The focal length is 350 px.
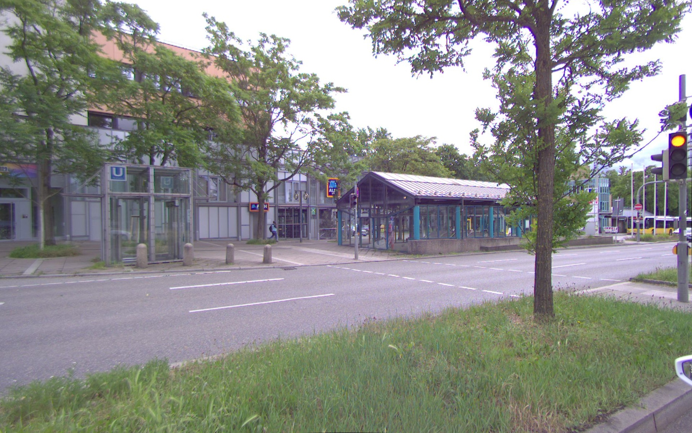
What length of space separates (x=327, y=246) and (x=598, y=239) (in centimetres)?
2405

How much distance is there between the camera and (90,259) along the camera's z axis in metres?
13.3

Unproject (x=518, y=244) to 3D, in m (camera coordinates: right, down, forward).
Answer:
(2.20, 0.32, 4.61)

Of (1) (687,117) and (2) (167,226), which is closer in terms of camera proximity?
(1) (687,117)

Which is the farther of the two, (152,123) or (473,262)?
(152,123)

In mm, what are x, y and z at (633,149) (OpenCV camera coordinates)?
(3233, -763, 4035)

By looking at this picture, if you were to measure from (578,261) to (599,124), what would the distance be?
38.1 feet

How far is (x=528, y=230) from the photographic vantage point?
15.3 ft

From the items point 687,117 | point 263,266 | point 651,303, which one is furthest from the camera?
point 263,266

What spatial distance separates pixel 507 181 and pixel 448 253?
14142mm

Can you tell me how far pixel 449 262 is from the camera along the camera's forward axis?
13765mm

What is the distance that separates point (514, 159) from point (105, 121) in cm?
3395

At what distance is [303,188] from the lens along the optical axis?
27824 mm

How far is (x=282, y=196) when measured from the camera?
32.1 m

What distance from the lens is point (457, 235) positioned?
20.8 m

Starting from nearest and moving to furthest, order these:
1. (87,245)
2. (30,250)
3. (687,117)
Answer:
(687,117), (30,250), (87,245)

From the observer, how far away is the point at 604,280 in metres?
8.93

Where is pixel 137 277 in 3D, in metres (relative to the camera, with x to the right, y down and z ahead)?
(-6.16, 1.63, 10.36)

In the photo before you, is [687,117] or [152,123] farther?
[152,123]

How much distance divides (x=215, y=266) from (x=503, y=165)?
10670 millimetres

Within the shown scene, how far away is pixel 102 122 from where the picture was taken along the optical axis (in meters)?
29.3

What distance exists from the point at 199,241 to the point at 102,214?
33.7 feet

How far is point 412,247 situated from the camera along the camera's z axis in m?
18.4
